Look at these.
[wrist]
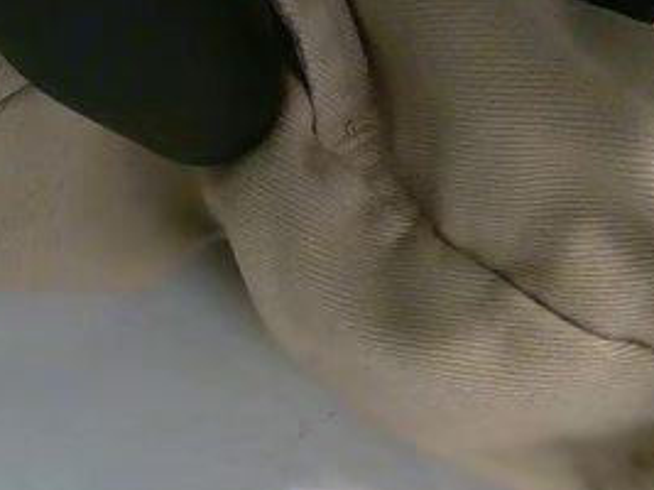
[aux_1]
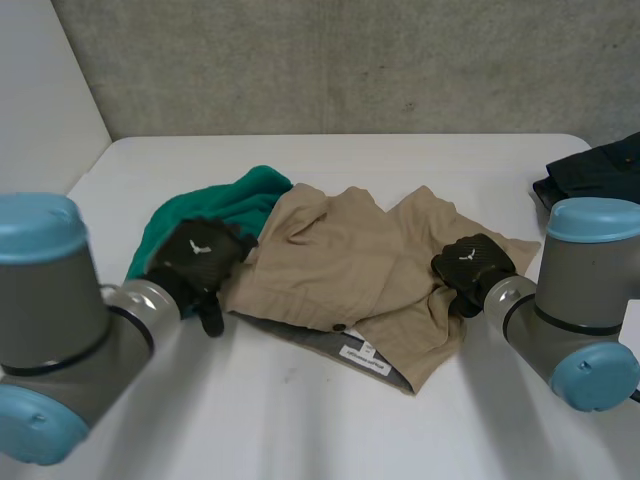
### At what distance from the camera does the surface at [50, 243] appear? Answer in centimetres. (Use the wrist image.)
13.1 centimeters

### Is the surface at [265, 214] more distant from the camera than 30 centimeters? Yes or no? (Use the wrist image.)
no

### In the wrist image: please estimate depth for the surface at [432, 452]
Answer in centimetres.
15.0 centimeters

